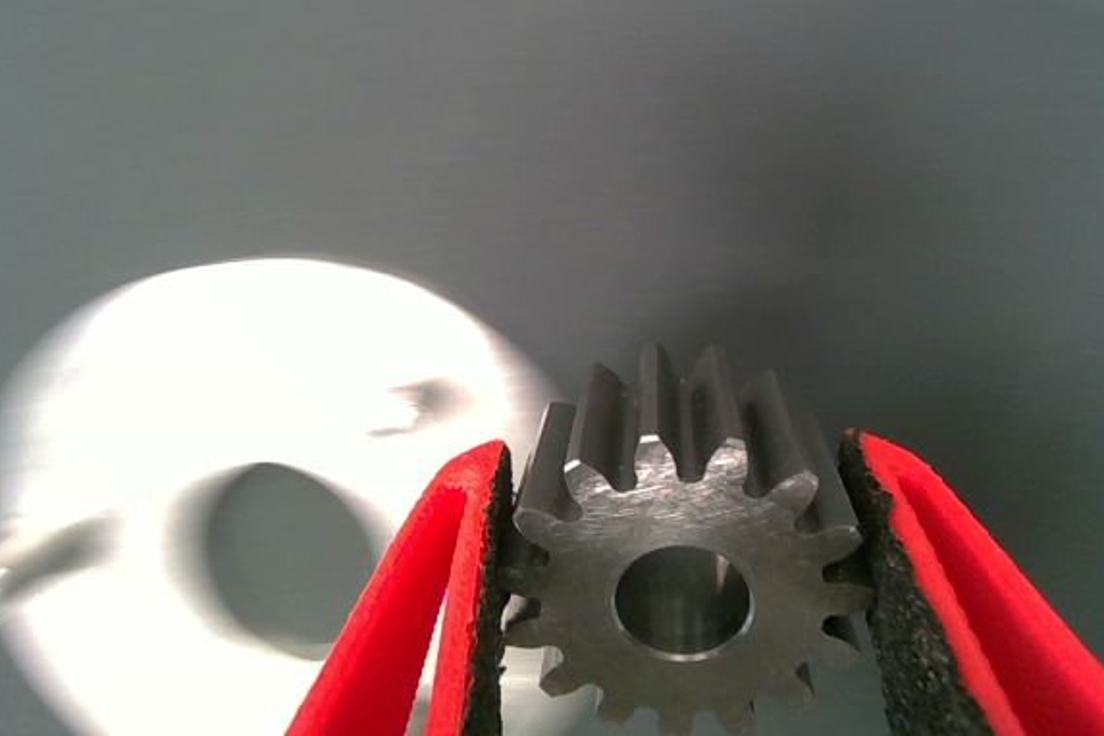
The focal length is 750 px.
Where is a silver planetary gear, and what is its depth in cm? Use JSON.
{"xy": [656, 573], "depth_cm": 8.7}
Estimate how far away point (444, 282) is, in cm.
15.2
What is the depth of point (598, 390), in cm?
9.1
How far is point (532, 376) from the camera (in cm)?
15.0
